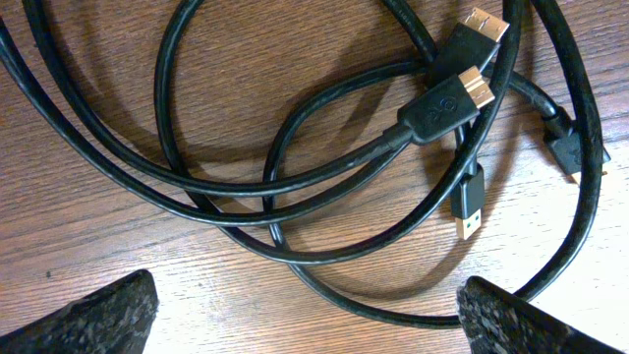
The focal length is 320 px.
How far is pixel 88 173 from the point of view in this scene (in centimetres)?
14.2

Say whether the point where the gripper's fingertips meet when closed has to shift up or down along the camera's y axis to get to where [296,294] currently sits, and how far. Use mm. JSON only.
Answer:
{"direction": "down", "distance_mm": 24}

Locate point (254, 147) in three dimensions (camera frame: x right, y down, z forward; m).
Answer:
(-0.026, -0.013, 0.136)

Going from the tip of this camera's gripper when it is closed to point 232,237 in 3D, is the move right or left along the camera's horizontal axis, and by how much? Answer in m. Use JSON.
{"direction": "left", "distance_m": 0.035}

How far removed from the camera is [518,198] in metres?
0.140

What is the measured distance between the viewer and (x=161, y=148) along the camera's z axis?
13.7 centimetres

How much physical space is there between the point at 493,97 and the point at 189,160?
0.118 meters

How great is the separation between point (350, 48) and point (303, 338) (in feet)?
0.468

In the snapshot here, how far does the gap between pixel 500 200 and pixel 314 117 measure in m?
0.090

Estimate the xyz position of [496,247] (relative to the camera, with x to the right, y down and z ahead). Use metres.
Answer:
(0.085, 0.032, 0.148)

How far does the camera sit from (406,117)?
0.340 ft

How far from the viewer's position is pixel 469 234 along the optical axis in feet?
0.448

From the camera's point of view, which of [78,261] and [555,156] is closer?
[555,156]

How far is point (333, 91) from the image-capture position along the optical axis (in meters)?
0.123

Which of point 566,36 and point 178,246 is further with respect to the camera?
point 178,246

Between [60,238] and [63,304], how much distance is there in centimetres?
3.9

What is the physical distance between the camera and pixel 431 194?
121 millimetres

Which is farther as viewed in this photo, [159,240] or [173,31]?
[159,240]

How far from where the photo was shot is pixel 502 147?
13.3 cm

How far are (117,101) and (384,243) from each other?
0.407 ft

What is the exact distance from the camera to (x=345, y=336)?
166mm

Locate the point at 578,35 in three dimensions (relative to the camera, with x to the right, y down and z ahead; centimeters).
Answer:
(10.0, -5.4, 12.0)

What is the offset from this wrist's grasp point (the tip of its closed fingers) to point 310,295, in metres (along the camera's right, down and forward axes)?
(-0.002, 0.025, 0.063)

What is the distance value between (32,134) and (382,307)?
0.587 feet

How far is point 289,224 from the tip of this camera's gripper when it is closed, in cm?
5.4
